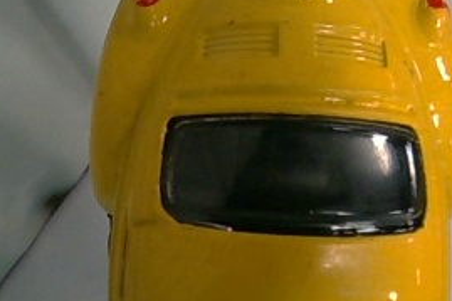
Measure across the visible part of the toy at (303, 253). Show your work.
Physical size ≈ 3.6 cm
Endpoints: (111, 253), (447, 253)
Apparent size = 447 - 111 = 336 px
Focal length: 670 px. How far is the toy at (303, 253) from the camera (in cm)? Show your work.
Depth = focal length · physical size / apparent size = 670 · 3.6 / 336 = 7.2 cm
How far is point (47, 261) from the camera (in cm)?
37.3
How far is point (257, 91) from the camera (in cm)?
7.0
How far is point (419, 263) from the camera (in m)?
0.07
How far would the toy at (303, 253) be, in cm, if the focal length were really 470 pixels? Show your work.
Depth = focal length · physical size / apparent size = 470 · 3.6 / 336 = 5.0 cm
